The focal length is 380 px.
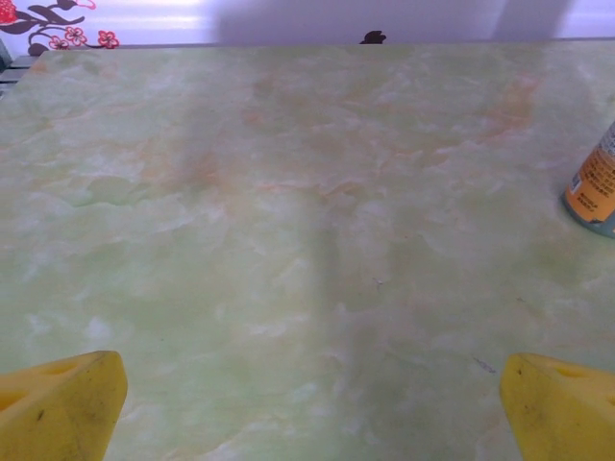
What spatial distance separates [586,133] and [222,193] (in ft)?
0.930

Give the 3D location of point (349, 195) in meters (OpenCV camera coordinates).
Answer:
(0.027, -0.022, 0.241)

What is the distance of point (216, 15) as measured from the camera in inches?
15.19

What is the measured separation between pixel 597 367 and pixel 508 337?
0.038 m

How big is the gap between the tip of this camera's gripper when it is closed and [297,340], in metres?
0.082

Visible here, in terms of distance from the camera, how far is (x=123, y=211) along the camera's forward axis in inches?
8.91

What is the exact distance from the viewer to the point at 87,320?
178 millimetres

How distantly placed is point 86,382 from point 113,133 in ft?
0.812

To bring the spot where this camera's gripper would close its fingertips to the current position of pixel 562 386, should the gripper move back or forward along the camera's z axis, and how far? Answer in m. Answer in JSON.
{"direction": "back", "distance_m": 0.023}

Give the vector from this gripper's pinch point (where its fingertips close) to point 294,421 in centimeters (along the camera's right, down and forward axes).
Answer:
(-0.6, 4.7, 5.6)

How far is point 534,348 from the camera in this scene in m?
0.174

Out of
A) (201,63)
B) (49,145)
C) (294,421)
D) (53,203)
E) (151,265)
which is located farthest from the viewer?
(201,63)

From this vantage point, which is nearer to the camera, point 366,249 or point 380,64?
point 366,249

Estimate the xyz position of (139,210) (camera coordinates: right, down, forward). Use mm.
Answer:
(-101, -12, 227)

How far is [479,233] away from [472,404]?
10.1 cm

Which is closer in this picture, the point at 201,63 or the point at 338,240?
the point at 338,240

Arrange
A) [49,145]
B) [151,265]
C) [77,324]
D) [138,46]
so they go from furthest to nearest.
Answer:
1. [138,46]
2. [49,145]
3. [151,265]
4. [77,324]

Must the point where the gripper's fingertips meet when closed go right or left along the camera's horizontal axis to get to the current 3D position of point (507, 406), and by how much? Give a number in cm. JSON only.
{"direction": "right", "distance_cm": 4.8}

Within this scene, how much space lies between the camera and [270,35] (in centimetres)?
40.4

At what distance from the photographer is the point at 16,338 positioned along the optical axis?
172mm

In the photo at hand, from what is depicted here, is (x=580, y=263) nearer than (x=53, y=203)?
Yes

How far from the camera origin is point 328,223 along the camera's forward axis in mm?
224

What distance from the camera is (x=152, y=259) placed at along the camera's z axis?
0.203m

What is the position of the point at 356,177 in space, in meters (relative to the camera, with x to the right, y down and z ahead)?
(0.032, -0.035, 0.252)

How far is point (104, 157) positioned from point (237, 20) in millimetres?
224

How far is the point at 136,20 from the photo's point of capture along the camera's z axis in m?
0.384

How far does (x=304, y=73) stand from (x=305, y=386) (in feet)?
0.932
